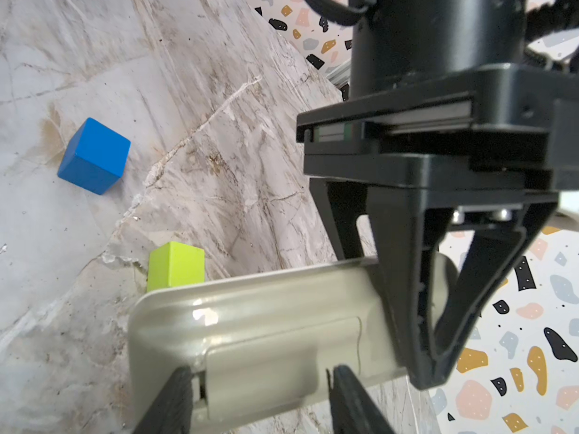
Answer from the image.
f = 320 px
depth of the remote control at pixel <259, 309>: 4.1 in.
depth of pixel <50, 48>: 8.4 in.
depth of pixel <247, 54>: 18.1 in.
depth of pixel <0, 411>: 5.6 in.
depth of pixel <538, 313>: 22.4 in.
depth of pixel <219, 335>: 3.8 in.
